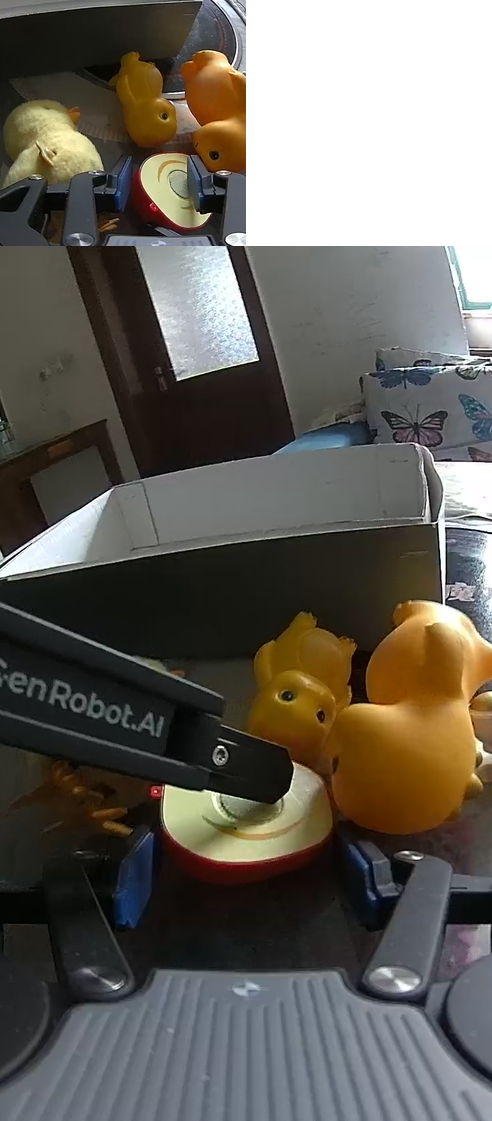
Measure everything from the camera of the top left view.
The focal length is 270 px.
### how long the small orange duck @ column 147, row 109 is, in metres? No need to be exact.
0.07

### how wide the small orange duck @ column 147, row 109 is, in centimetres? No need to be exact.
3

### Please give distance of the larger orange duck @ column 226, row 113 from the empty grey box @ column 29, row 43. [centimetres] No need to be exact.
15

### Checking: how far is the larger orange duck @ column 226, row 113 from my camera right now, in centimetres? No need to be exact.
19

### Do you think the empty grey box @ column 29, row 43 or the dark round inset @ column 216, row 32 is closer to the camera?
empty grey box

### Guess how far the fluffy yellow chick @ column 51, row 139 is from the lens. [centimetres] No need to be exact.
13

